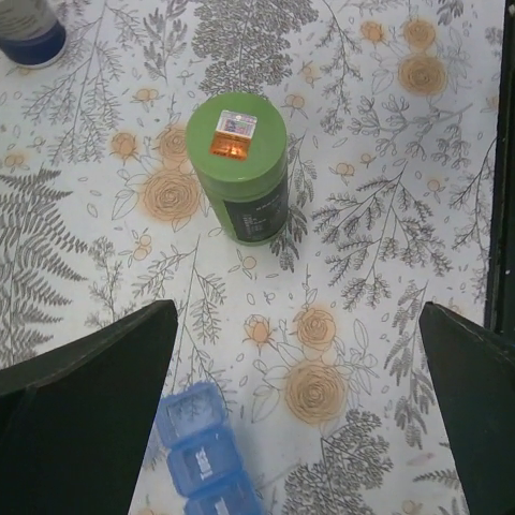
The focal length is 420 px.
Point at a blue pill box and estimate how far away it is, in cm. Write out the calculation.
Position in the image: (195, 410)
Edges: (157, 427), (221, 399)
Size in pixels = √((221 − 157)² + (427 − 399)²) = 70 px
Actual size ≈ 4.0 cm
Depth = focal length × actual size ÷ size in pixels = 420 × 4.0 ÷ 70 = 24.0 cm
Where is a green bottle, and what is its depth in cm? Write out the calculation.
Position in the image: (236, 136)
Edges: (196, 170), (287, 166)
Size in pixels = √((287 − 196)² + (170 − 166)²) = 91 px
Actual size ≈ 4.5 cm
Depth = focal length × actual size ÷ size in pixels = 420 × 4.5 ÷ 91 = 20.8 cm
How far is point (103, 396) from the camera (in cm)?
9.6
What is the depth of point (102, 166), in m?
0.310
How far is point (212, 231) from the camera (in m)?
0.300
